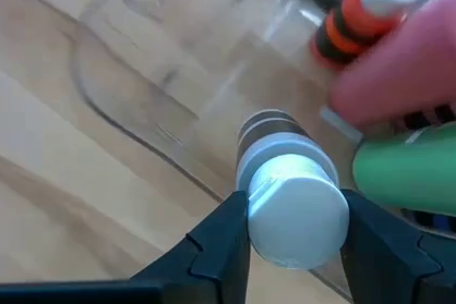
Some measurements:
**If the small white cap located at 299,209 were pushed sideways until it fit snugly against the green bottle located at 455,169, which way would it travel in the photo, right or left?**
right

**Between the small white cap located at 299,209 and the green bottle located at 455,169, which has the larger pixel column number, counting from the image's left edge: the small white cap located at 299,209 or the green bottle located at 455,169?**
the green bottle

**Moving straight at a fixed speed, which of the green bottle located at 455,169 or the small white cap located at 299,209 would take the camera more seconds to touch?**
the green bottle

